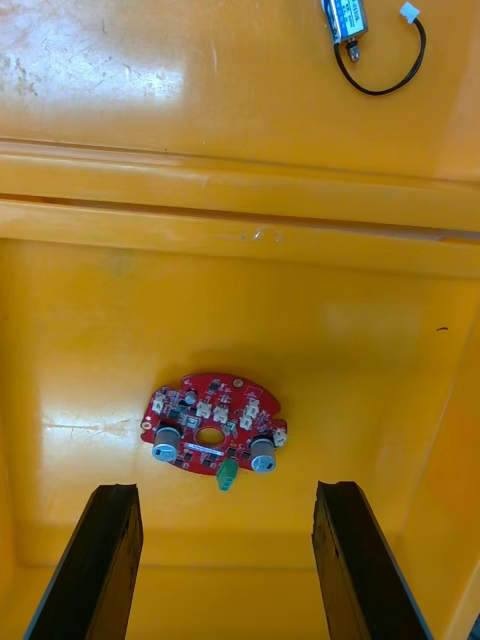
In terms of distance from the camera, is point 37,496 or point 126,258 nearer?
point 126,258

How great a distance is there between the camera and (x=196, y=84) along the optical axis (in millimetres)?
193

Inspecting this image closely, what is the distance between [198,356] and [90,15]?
183mm

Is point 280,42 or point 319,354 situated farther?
point 319,354

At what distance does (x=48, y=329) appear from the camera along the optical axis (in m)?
0.232

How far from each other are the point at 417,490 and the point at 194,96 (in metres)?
0.306

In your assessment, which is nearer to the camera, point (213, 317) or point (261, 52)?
point (261, 52)

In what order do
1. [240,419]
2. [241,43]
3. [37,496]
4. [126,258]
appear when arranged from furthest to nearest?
1. [37,496]
2. [240,419]
3. [126,258]
4. [241,43]

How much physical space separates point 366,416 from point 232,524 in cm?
13.1

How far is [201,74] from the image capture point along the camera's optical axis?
19.2 centimetres

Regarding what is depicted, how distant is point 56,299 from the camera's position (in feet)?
0.740

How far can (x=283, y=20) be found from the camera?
0.186 meters

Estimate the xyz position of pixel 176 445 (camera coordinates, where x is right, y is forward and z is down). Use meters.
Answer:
(-0.034, 0.244, 0.084)

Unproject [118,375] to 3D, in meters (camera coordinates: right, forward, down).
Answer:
(-0.070, 0.245, 0.040)

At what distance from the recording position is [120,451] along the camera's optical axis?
0.265 metres

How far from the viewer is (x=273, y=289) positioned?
0.755 ft

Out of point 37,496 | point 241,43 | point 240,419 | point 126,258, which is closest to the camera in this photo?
point 241,43

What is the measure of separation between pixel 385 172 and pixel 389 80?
44 millimetres

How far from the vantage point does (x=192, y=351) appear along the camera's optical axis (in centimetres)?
24.2

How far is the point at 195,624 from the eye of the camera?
0.916ft

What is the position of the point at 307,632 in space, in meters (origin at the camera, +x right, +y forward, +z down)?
(0.055, 0.278, 0.230)

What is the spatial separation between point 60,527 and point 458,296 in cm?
31.8

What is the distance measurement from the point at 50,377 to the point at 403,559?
304 mm
